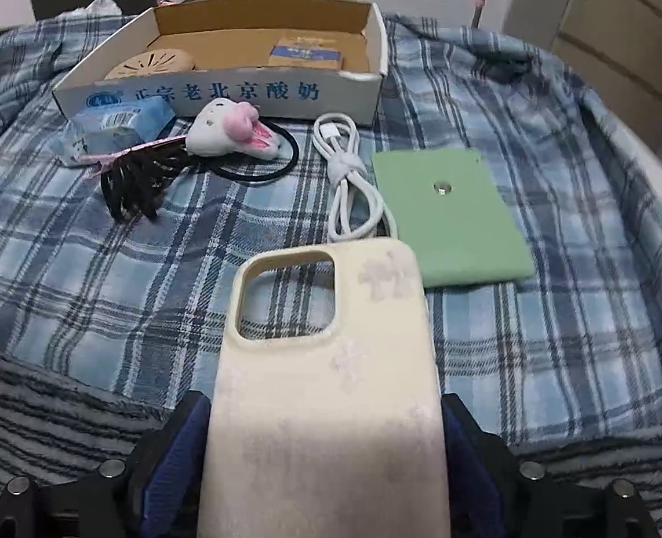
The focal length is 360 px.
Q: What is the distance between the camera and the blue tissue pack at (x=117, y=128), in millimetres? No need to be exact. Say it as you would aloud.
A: One hundred seventy-four millimetres.
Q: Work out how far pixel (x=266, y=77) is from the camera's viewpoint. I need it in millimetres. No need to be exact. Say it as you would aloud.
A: One hundred eighty-nine millimetres.
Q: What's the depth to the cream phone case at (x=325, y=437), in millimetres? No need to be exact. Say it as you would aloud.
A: Ninety-six millimetres.
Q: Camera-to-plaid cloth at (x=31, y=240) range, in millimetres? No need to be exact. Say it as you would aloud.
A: One hundred fifty-eight millimetres.
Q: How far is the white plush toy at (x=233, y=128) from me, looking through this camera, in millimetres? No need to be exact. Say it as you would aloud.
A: One hundred seventy-eight millimetres.
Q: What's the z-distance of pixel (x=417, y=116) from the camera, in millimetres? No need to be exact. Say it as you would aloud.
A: Two hundred thirty-four millimetres.
